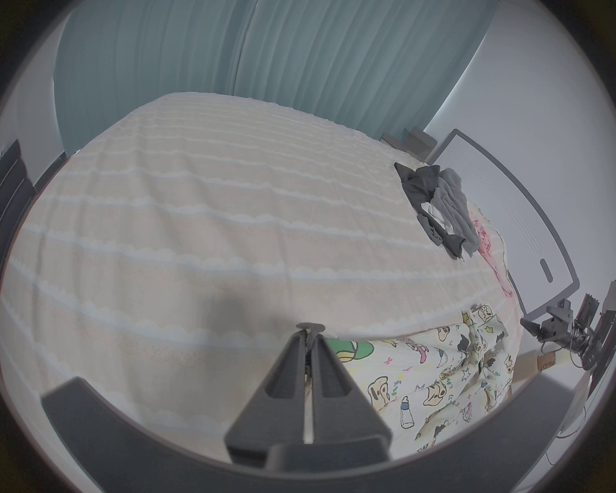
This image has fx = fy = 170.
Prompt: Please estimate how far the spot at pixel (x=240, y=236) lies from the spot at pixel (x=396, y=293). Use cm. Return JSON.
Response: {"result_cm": 23.9}

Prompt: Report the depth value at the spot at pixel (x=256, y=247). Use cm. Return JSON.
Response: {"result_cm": 19.8}

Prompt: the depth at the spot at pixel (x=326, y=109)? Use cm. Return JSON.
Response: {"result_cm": 102.0}

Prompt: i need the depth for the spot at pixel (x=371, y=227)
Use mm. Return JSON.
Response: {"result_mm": 309}

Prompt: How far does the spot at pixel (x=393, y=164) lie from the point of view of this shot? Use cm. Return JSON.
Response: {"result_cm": 66.2}

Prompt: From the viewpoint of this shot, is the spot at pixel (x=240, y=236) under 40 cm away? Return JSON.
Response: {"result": true}

